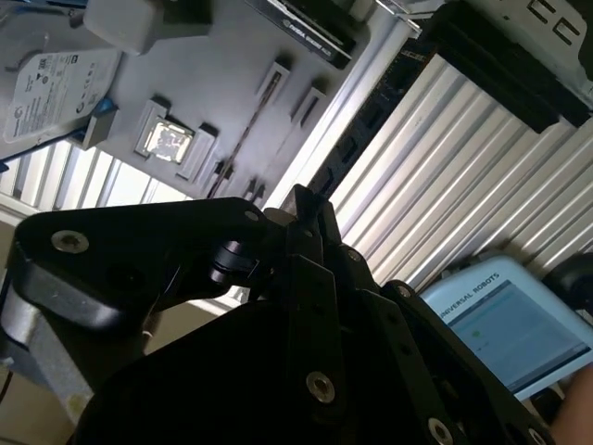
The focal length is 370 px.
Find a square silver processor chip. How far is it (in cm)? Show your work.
Pixel: (170, 139)
Opposite edges: (160, 158), (176, 124)
Apparent size = sqrt((176 - 160)^2 + (158 - 124)^2) = 38 px
True size ≈ 3.5 cm
Depth = focal length * true size / apparent size = 370 * 3.5 / 38 = 34.1 cm
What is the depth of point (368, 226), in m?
0.387
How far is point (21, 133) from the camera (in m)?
0.229
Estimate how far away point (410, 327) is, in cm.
10.6
